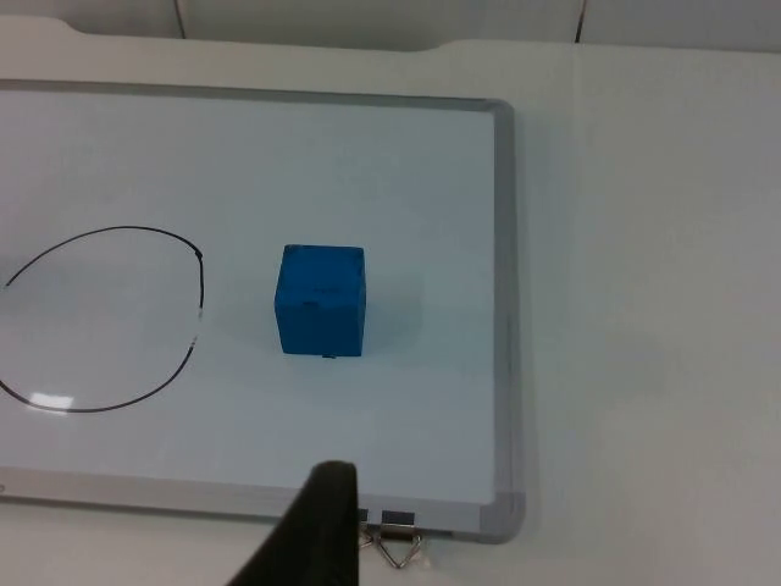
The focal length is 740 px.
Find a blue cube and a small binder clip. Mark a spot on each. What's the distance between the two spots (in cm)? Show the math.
Blue cube: at (321, 302), depth ≈ 42.6 cm
Small binder clip: at (397, 547), depth ≈ 39.4 cm
Offset in the image plane ≈ 13.7 cm
Depth offset = 42.6 − 39.4 = 3.2 cm
Straight-line distance = √(offset in the image plane² + depth offset²) = √(13.7² + 3.2²) = 14.1 cm
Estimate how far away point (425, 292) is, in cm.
49.9
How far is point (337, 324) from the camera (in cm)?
43.8
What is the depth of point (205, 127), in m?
0.622
